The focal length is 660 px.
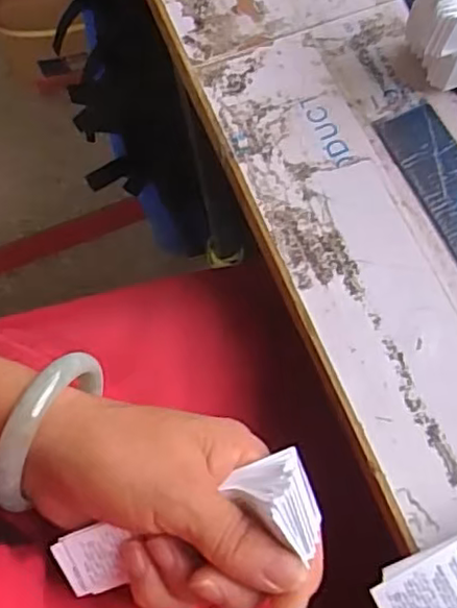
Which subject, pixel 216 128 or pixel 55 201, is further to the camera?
pixel 55 201

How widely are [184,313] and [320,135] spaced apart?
5.44 inches

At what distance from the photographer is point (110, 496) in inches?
10.42

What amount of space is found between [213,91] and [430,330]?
196mm

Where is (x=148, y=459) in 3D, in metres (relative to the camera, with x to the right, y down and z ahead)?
(-0.030, 0.059, 0.264)

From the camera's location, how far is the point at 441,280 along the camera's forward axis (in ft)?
1.166

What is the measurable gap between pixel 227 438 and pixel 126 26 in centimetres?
79.2

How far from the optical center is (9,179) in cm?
125.1

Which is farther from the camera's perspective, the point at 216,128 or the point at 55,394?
the point at 216,128

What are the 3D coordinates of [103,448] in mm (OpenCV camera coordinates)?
(-47, 55, 265)

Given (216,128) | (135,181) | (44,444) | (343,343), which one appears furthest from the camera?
(135,181)

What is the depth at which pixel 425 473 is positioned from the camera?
327mm

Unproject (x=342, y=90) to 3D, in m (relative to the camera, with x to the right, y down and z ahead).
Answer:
(0.072, -0.134, 0.396)

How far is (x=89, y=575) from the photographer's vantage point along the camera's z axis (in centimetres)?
29.9

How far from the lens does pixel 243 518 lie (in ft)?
0.897

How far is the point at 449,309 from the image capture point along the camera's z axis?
0.349 m

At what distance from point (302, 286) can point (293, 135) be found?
0.316 ft

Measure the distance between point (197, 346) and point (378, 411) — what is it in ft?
0.383

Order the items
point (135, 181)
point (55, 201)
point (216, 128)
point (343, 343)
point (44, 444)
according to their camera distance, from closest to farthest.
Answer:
point (44, 444) < point (343, 343) < point (216, 128) < point (135, 181) < point (55, 201)

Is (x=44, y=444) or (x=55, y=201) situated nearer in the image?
(x=44, y=444)

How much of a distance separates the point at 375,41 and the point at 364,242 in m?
0.143

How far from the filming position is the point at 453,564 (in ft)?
0.962

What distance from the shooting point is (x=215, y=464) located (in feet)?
0.925
